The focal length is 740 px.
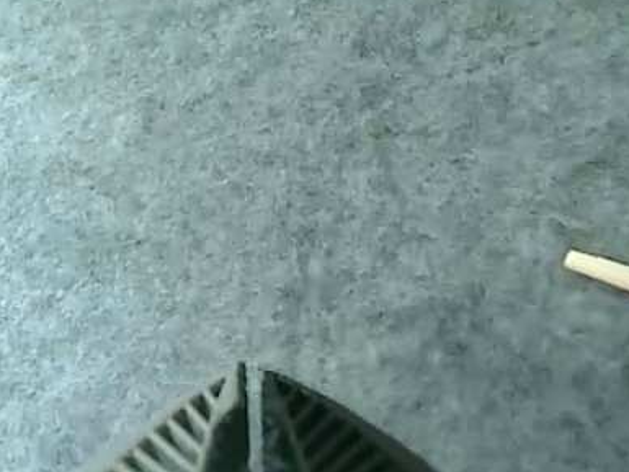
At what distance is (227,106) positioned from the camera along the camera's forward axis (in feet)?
0.729

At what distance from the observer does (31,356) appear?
211 mm

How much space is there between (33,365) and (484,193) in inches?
5.29

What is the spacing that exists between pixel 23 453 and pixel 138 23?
5.52 inches

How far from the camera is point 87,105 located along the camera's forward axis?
0.791 ft

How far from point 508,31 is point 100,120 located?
0.127 metres

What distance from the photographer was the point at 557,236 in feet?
0.577

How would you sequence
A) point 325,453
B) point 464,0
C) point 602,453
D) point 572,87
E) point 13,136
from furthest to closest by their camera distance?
point 13,136 → point 464,0 → point 572,87 → point 602,453 → point 325,453

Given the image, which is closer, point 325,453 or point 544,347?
point 325,453

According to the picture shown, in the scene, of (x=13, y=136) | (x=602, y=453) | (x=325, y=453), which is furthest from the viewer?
(x=13, y=136)

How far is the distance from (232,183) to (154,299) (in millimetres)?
40

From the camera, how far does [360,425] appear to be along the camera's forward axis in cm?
11.4

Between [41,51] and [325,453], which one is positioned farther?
[41,51]

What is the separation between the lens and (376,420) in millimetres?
173

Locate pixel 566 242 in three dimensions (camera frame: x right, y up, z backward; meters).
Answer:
(0.059, -0.002, -0.175)

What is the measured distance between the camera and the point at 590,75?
189mm

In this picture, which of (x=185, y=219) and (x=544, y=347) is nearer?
(x=544, y=347)

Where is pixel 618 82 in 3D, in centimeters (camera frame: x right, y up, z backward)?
(7.5, 3.8, -18.6)

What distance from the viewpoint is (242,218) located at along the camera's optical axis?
0.206 metres

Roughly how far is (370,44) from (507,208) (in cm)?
6.6

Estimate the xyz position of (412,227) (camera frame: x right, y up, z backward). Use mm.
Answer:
(25, 2, -188)

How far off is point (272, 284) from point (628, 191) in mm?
90

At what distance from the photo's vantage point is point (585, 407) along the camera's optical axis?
15.9cm
